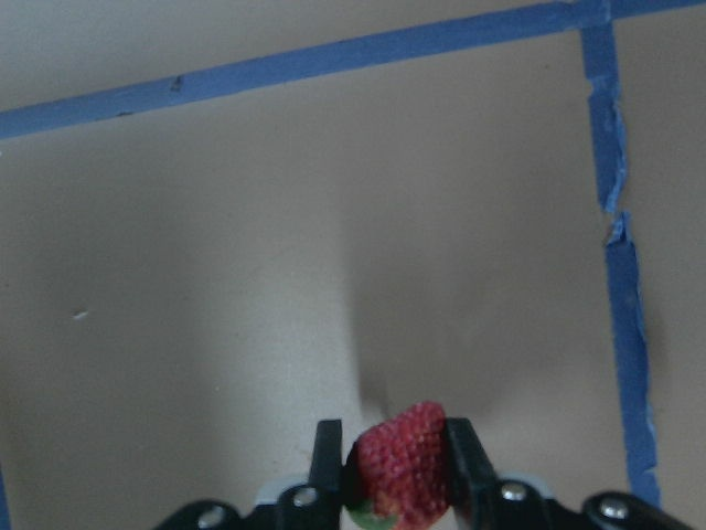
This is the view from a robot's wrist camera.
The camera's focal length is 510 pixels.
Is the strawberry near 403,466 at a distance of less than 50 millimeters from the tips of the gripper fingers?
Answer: yes
